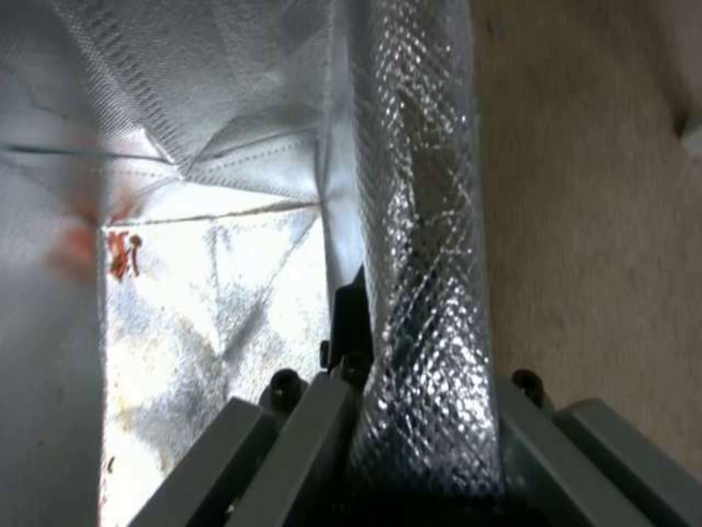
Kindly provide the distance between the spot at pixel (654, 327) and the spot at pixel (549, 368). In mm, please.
My estimate is 141 millimetres.

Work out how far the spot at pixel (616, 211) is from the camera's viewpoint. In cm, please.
I'd say 41.5 centimetres.

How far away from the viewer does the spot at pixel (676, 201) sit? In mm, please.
Around 437 millimetres.

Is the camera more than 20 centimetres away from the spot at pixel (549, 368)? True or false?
True.

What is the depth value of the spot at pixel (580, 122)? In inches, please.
About 17.5 inches.

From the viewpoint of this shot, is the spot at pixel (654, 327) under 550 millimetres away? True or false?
True.

